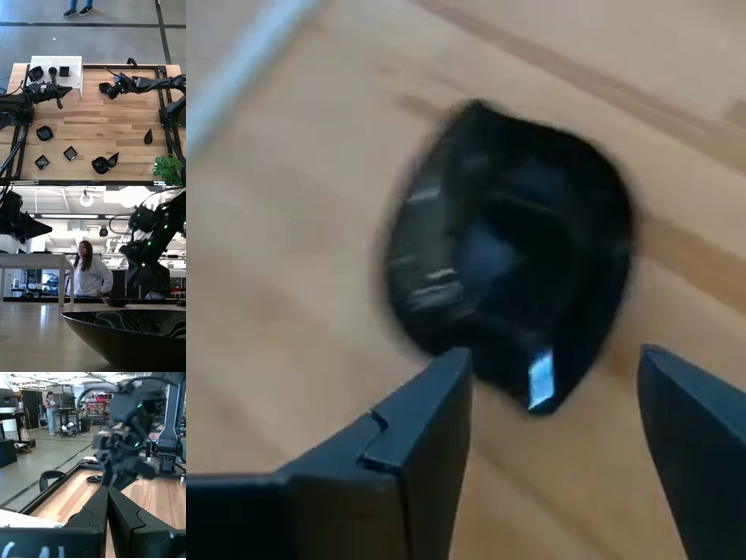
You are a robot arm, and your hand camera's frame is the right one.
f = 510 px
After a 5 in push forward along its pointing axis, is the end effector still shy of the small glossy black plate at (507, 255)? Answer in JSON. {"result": false}
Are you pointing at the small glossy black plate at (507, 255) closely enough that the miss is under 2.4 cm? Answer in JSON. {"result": true}
